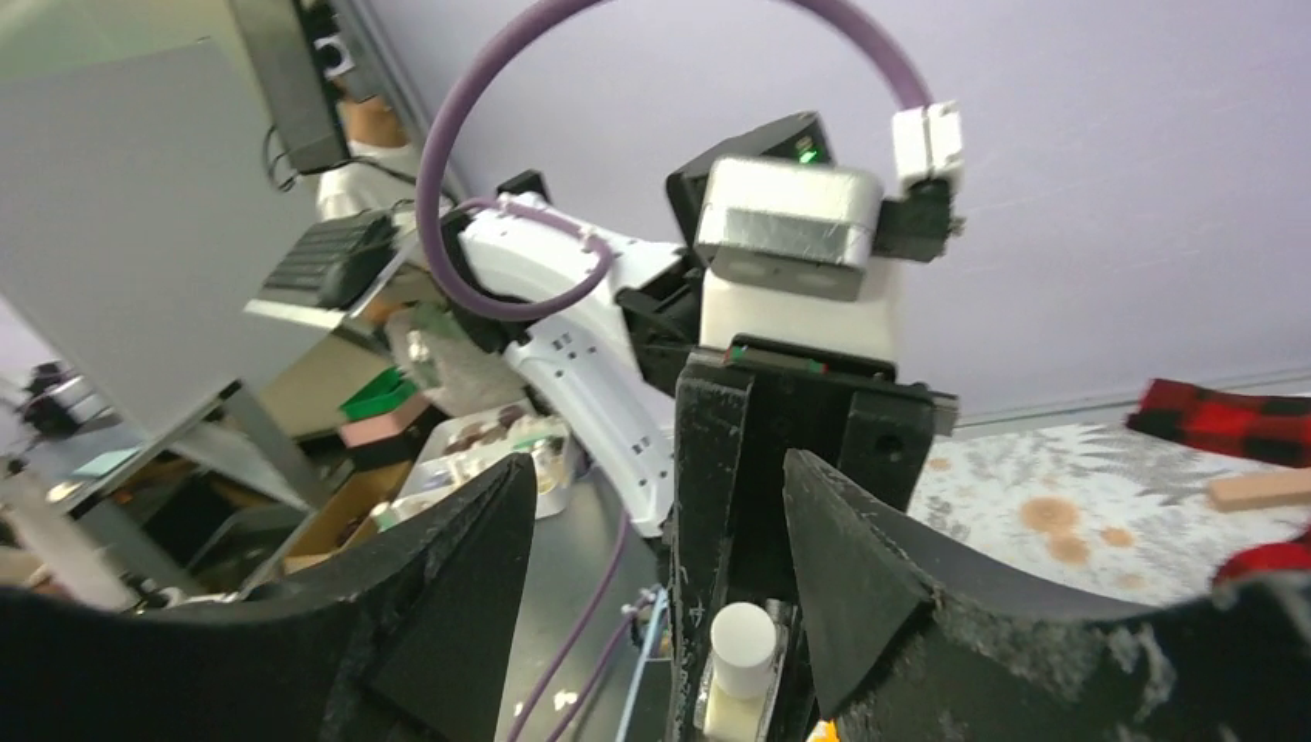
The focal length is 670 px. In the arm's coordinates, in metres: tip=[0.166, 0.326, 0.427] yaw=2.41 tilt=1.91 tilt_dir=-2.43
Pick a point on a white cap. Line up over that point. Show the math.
White cap: at (744, 633)
Where the gripper would land: (728, 606)
Gap right in the image ≈ 0.002 m
Gap up in the image ≈ -0.007 m
Image right, in the arm's axes = (cos(yaw), sin(yaw)) = (cos(2.41), sin(2.41)) = (-0.744, 0.668)
Image up, in the arm's axes = (-sin(yaw), cos(yaw)) = (-0.668, -0.744)
Move = gap right × image right + gap up × image up = 0.002 × (-0.744, 0.668) + (-0.007) × (-0.668, -0.744) = (0.003, 0.007) m
Goal = tip + move = (0.166, 0.326) + (0.003, 0.007) = (0.169, 0.333) m
Length of the move = √(0.003² + 0.007²) = 0.008 m
Lined up already (within 0.02 m)? 0.008 < 0.02, so yes
